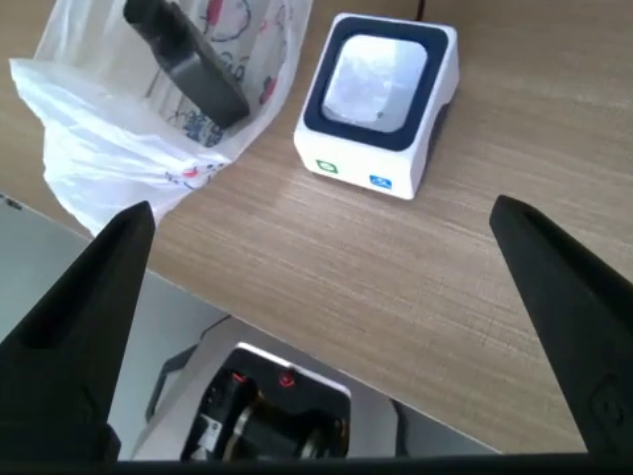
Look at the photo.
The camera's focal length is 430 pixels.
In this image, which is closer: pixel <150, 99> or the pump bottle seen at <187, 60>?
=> the pump bottle seen at <187, 60>
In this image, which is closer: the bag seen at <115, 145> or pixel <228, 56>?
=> the bag seen at <115, 145>
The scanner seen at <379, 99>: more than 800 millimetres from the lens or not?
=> no
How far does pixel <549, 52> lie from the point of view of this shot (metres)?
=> around 0.361 metres
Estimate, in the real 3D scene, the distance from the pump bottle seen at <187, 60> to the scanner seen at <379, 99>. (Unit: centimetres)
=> around 14.9 centimetres
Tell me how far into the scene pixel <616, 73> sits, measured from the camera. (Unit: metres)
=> around 0.343 metres
